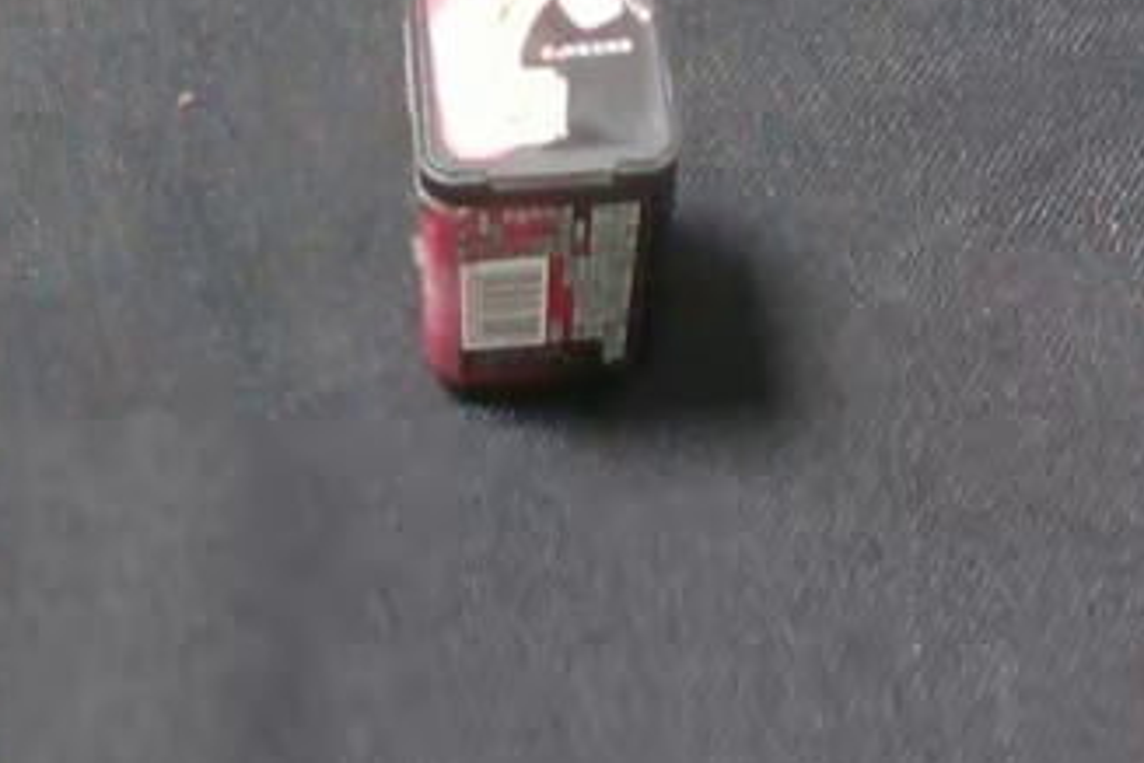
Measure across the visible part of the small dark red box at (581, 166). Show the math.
Actual size ≈ 4.2 cm
Edges: (413, 176), (678, 161)
Size in the image = √((678 - 413)² + (176 - 161)²) = 265 px
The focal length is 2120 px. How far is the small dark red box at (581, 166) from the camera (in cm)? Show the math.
Distance from the camera = focal length × actual size / size in the image = 2120 × 4.2 / 265 = 33.6 cm
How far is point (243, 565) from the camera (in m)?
0.38
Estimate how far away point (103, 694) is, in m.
0.37
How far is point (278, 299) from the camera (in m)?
0.41
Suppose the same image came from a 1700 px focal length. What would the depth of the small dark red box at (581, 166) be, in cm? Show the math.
Distance from the camera = focal length × actual size / size in the image = 1700 × 4.2 / 265 = 26.9 cm
